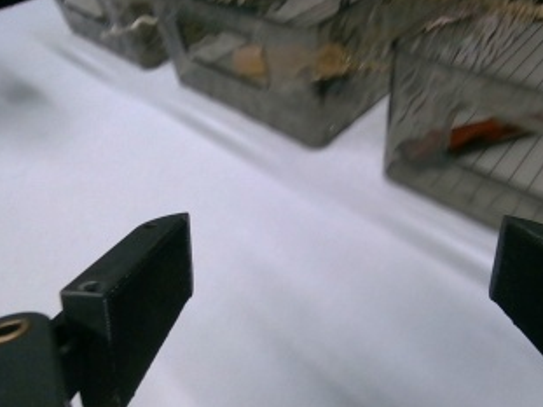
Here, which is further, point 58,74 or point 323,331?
point 58,74

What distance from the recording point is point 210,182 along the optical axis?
23.0cm

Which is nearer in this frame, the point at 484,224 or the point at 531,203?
the point at 531,203

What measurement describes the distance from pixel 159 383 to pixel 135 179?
0.129 m

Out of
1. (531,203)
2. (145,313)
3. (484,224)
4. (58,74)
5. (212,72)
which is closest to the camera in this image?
(145,313)

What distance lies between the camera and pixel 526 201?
0.154 meters

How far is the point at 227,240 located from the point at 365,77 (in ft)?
0.429

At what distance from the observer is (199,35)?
0.261 m

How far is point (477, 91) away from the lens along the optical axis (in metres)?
0.140

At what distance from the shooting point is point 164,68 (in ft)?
1.098

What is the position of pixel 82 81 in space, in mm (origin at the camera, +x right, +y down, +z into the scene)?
(-161, -105, 340)

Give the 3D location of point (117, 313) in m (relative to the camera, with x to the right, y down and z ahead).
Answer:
(-0.026, 0.019, 0.067)

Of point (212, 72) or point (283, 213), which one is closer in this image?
point (283, 213)

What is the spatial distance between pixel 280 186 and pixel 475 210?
10.4cm

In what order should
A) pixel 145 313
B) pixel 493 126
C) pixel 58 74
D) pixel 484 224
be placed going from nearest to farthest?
1. pixel 145 313
2. pixel 484 224
3. pixel 493 126
4. pixel 58 74

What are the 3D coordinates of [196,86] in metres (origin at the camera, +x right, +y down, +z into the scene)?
(-0.056, -0.089, 0.294)

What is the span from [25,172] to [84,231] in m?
0.082

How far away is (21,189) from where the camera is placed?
252 mm

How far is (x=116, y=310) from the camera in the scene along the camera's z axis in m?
0.066

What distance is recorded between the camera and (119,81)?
0.331 m

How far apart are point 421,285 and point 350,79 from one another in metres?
0.125

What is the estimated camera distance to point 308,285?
174 millimetres

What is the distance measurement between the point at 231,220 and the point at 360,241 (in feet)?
0.229
